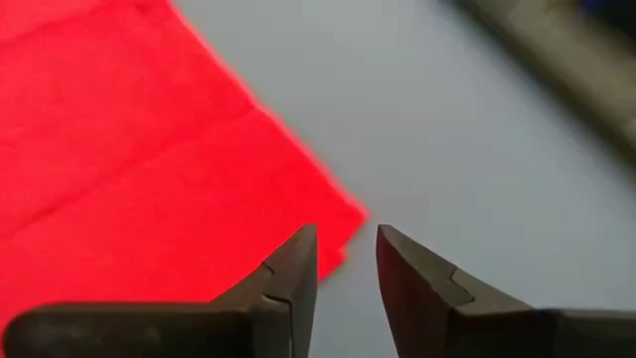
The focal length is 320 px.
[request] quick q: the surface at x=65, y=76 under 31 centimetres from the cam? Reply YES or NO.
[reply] YES.
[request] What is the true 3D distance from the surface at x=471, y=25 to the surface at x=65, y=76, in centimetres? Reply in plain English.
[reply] Close to 29.9 centimetres.
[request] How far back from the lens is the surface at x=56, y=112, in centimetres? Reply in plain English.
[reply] About 18.5 centimetres from the camera.
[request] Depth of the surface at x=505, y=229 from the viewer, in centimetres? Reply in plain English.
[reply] 20.0 centimetres from the camera.
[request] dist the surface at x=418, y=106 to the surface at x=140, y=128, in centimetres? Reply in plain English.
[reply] Estimated: 17.9 centimetres.
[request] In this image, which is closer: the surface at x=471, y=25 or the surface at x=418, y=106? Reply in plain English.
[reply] The nearer one is the surface at x=418, y=106.
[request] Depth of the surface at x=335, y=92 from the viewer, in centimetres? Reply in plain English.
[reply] That's 22.2 centimetres.
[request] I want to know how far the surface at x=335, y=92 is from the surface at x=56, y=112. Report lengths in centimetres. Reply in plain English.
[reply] My estimate is 16.8 centimetres.
